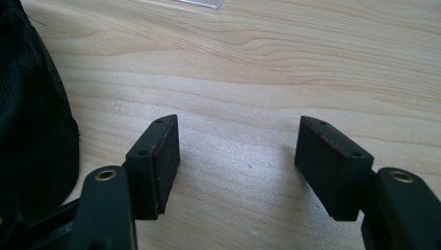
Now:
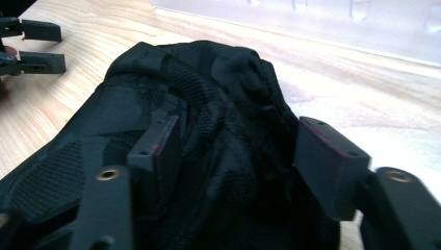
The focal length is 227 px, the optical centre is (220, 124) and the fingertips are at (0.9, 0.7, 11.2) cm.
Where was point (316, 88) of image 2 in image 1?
[99, 24]
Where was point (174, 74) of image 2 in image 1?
out of view
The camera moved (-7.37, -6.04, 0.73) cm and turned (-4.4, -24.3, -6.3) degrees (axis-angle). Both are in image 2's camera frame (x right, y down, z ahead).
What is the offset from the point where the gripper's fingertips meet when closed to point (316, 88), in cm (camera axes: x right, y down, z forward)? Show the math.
Same point in image 1: (99, 24)
Lens distortion: small
Without the rotation = (99, 24) rotated by (4.4, 24.3, 6.3) degrees = (214, 8)
Parallax in x = 214 - 316 = -102 px
Pixels from centre = 214 - 220 = -6 px
Depth = (focal length * move right - pixels from centre * move ahead) / parallax = (227 * (-7.37) - (-6) * 0.73) / (-102) = (-1672.99 - (-4.38)) / (-102) = -1668.61 / (-102) = 16.4 cm
Right of the camera = (x - centre x) * depth / focal length = (316 - 220) * 16.4 / 227 = 6.9 cm
Down from the camera = (y - centre y) * depth / focal length = (88 - 124) * 16.4 / 227 = -2.6 cm
From the fingertips = (right, down, depth) - fingertips = (6.9, -2.6, 16.4) - (0.9, 0.7, 11.2) = (6.0, -3.3, 5.2) cm
Would closing now pinch that exact spot? no
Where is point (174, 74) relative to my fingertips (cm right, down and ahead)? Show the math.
Same point in image 1: out of view, so can't triangulate
Depth: about 11.4 cm
Right of the camera = (x - centre x) * depth / focal length = (174 - 220) * 11.4 / 227 = -2.3 cm
Down from the camera = (y - centre y) * depth / focal length = (74 - 124) * 11.4 / 227 = -2.5 cm
From the fingertips = (right, down, depth) - fingertips = (-2.3, -2.5, 11.4) - (0.9, 0.7, 11.2) = (-3.2, -3.2, 0.2) cm
Would closing now pinch that exact spot? no
